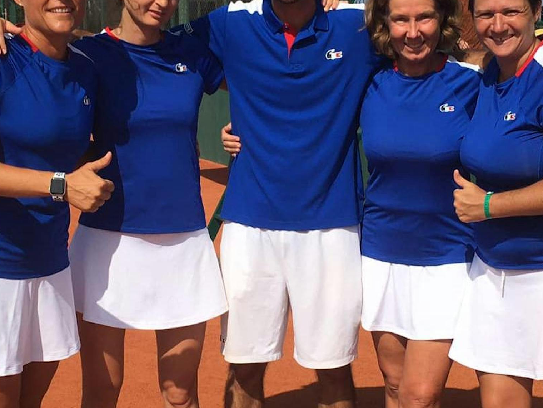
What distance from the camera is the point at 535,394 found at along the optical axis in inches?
223

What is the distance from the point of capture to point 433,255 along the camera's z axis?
11.7 ft

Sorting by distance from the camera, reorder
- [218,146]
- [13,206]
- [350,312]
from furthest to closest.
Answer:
1. [218,146]
2. [350,312]
3. [13,206]

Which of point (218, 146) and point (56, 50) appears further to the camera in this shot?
point (218, 146)

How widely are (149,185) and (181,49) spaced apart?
48 cm

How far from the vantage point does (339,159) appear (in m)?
3.68

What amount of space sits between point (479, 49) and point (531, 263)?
79 centimetres

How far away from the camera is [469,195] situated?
3.27m

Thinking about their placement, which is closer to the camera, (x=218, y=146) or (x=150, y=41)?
(x=150, y=41)

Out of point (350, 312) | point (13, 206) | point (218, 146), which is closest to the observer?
point (13, 206)

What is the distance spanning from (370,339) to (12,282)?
4.42 m

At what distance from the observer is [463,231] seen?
3583mm

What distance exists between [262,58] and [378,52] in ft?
1.26

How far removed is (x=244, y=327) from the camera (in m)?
3.79

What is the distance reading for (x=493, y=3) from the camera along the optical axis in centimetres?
326

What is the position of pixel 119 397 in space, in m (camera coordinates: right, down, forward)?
(-0.79, 1.01, 5.70)

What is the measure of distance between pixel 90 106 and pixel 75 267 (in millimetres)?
584

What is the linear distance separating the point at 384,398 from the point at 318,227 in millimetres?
2236

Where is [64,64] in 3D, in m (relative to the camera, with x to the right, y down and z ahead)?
(-0.61, -0.41, 3.30)

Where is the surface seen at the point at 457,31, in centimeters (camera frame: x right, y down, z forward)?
(60, -55, 359)

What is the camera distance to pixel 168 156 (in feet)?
11.7

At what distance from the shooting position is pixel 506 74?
11.1ft
